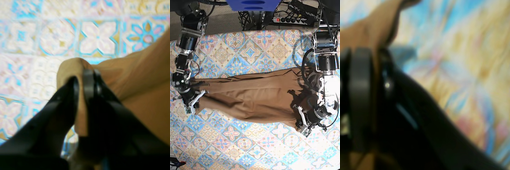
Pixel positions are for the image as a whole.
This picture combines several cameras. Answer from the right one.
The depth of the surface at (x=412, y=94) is 86 millimetres.
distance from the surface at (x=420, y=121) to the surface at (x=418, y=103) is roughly 9 millimetres
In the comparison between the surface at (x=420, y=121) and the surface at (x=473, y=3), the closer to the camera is the surface at (x=420, y=121).
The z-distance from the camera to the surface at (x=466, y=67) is 231 millimetres.
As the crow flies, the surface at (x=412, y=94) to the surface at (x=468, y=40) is 166 millimetres.
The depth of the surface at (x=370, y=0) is 219 millimetres.
